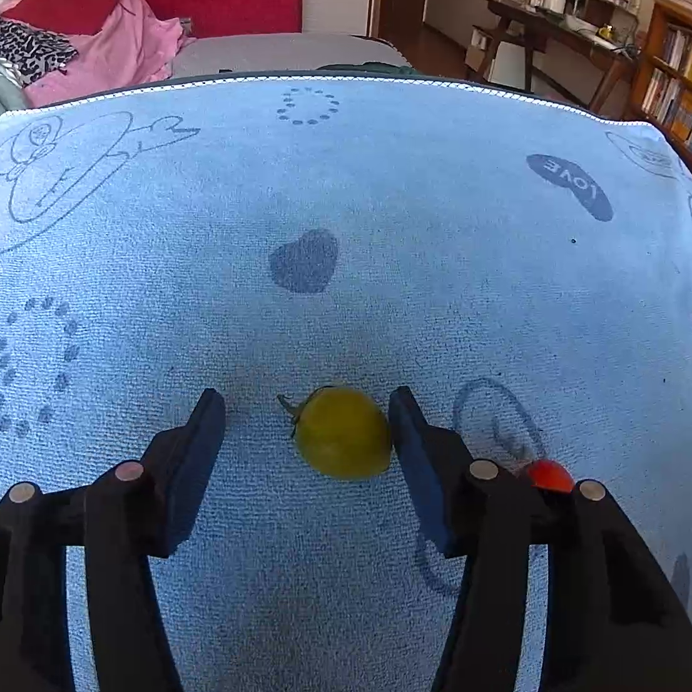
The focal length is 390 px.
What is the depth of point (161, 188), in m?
0.195
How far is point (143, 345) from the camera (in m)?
0.140
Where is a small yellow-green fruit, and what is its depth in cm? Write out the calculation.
Location: (340, 427)
Edge pixels: (295, 442), (387, 424)
Span in the image = √((387 − 295)² + (442 − 424)²) = 94 px
Physical span ≈ 2.8 cm
Depth = focal length × physical span ÷ span in the image = 390 × 2.8 ÷ 94 = 11.6 cm
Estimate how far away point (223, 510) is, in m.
0.107
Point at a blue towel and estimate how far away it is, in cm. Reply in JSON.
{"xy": [524, 261], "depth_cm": 17.6}
